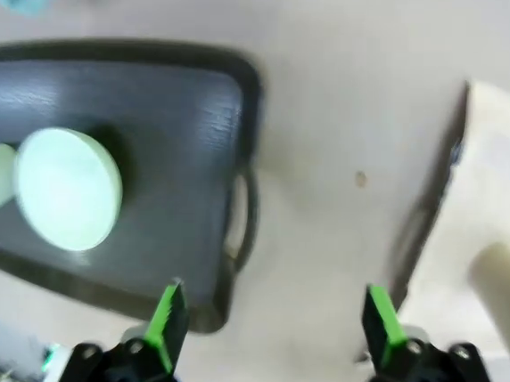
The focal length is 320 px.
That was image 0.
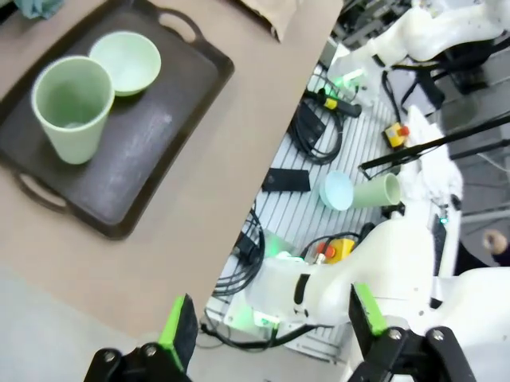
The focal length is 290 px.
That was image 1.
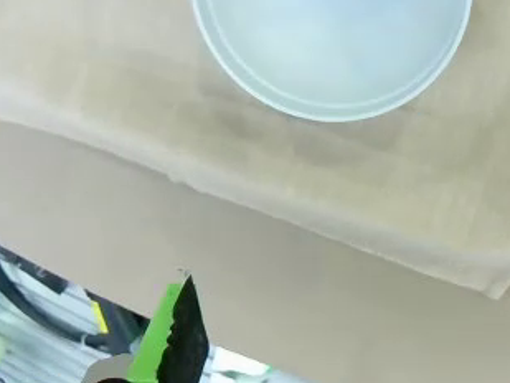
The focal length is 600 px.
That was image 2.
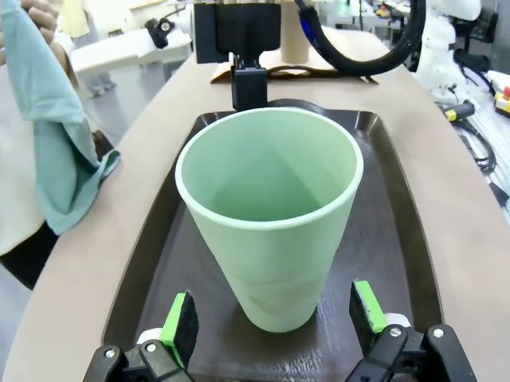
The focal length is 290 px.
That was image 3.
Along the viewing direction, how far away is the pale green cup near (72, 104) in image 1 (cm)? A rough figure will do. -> 31
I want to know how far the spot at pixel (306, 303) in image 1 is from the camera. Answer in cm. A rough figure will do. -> 47
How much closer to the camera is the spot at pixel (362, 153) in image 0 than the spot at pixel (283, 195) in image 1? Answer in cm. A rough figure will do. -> 45
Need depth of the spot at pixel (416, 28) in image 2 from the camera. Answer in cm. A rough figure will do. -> 24
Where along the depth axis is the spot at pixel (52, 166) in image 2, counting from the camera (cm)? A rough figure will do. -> 40
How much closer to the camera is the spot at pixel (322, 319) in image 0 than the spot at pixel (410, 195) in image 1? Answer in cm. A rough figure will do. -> 61
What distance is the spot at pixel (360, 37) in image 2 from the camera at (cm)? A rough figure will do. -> 26
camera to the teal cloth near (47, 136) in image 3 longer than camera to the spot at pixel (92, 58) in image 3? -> no
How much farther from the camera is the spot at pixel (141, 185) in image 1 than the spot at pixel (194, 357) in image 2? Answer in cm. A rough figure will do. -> 28
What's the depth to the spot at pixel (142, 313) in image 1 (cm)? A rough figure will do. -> 38
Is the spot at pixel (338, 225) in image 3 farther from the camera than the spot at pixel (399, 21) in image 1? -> no
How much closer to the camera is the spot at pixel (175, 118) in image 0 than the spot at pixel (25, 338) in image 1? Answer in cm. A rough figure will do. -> 30
